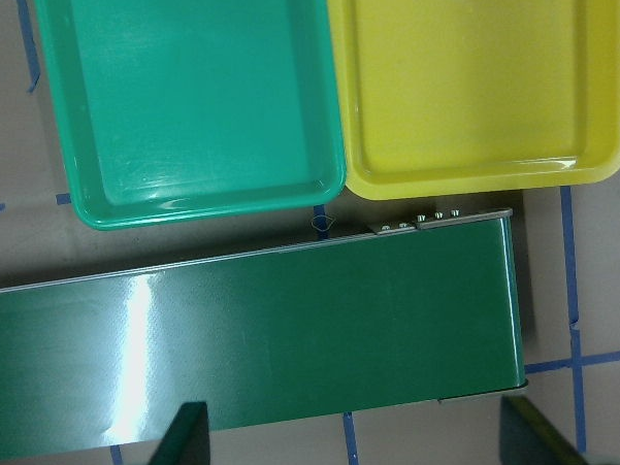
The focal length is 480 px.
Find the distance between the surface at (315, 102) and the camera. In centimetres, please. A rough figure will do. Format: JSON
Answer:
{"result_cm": 43}
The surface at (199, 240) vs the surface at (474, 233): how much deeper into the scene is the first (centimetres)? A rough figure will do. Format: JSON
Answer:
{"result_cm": 7}
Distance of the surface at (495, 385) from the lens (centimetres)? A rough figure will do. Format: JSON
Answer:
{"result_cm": 41}
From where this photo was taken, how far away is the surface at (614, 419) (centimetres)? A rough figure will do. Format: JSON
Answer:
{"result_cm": 49}
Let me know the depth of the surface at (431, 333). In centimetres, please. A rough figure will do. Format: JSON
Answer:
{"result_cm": 40}
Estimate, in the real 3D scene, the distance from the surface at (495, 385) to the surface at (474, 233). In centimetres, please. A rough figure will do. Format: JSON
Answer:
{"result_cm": 13}
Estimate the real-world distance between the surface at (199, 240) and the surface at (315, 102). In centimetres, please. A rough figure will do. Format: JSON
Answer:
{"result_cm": 17}
